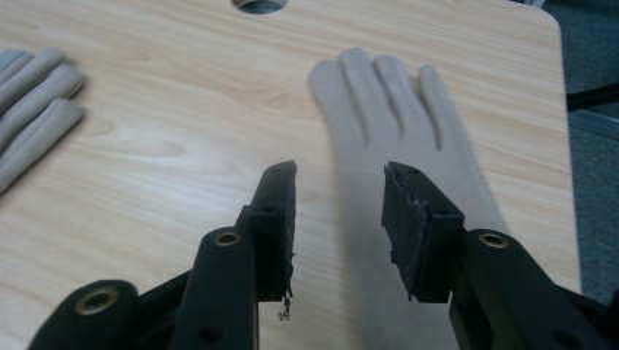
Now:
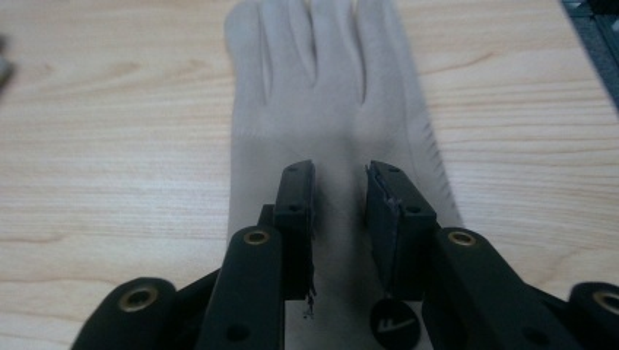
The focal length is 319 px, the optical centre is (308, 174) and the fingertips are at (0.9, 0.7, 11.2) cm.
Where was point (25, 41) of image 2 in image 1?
[103, 89]
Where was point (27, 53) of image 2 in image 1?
[100, 102]
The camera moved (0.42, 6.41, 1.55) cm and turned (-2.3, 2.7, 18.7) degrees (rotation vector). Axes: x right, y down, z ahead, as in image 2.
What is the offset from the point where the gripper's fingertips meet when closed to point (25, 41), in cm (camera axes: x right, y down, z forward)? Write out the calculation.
Same point in image 1: (103, 89)
Lens distortion: small
With the camera's turn undone = (103, 89) rotated by (2.3, -2.7, -18.7) degrees = (60, 148)
Shift in y = 148 − 41 = 107 px
Pixels from centre = 148 − 174 = -26 px
Depth = (focal length × move down − pixels from centre × move ahead) ÷ shift = (319 × 6.41 − (-26) × 1.55) ÷ 107 = (2044.79 − (-40.3)) ÷ 107 = 2085.09 ÷ 107 = 19.5 cm
Right of the camera ≈ -17.5 cm
Down from the camera ≈ -8.2 cm
From the fingertips = (right, down, depth) − fingertips = (-17.5, -8.2, 19.5) − (0.9, 0.7, 11.2) = (-18.4, -8.9, 8.3) cm
Between the fingers? no
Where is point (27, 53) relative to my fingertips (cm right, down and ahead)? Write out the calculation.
Same point in image 1: (100, 102)
Lens distortion: small
With the camera's turn undone = (100, 102) rotated by (2.3, -2.7, -18.7) degrees = (62, 162)
Shift in y = 162 − 53 = 109 px
Pixels from centre = 162 − 174 = -12 px
Depth = (focal length × move down − pixels from centre × move ahead) ÷ shift = (319 × 6.41 − (-12) × 1.55) ÷ 109 = (2044.79 − (-18.6)) ÷ 109 = 2063.39 ÷ 109 = 18.9 cm
Right of the camera ≈ -16.9 cm
Down from the camera ≈ -7.3 cm
From the fingertips = (right, down, depth) − fingertips = (-16.9, -7.3, 18.9) − (0.9, 0.7, 11.2) = (-17.8, -8.0, 7.7) cm
Between the fingers? no
